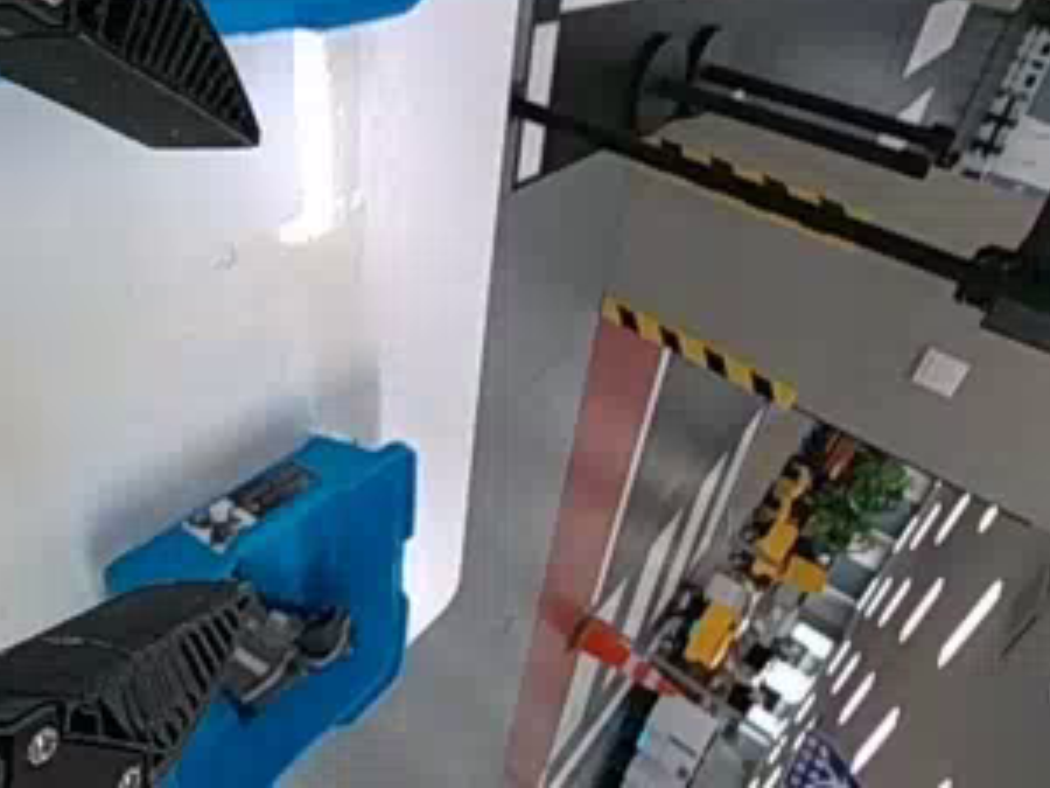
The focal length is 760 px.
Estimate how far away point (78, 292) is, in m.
0.383
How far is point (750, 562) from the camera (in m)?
9.333
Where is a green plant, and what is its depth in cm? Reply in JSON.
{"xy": [855, 499], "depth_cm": 1017.8}
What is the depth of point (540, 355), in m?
2.704
